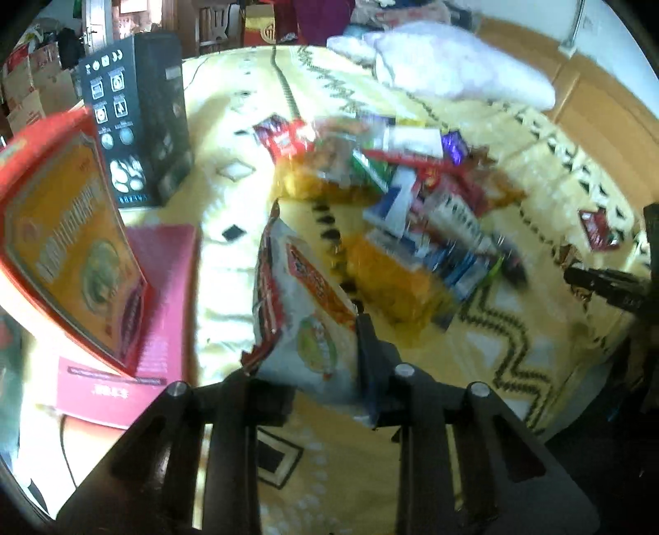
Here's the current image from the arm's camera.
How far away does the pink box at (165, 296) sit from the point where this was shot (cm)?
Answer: 15 centimetres
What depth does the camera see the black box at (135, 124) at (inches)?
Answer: 5 inches
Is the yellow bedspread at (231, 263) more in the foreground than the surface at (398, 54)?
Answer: Yes
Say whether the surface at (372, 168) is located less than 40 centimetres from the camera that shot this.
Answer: Yes
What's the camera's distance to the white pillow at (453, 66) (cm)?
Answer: 47 centimetres
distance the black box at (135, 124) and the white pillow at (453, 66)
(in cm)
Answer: 74 centimetres
